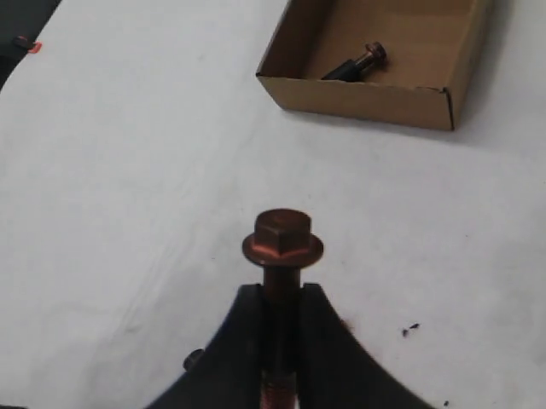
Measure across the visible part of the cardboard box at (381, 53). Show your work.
Actual size ≈ 15.4 cm
Edge pixels: (271, 39), (474, 66)
Size in pixels = sqrt((474 - 271)^2 + (66 - 39)^2) = 205 px
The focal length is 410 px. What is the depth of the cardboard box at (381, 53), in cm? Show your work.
Depth = focal length * actual size / size in pixels = 410 * 15.4 / 205 = 30.8 cm
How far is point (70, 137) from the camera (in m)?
0.48
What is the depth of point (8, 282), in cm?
42.4
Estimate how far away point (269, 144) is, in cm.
36.6
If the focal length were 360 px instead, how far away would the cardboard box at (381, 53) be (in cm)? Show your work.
Depth = focal length * actual size / size in pixels = 360 * 15.4 / 205 = 27.0 cm
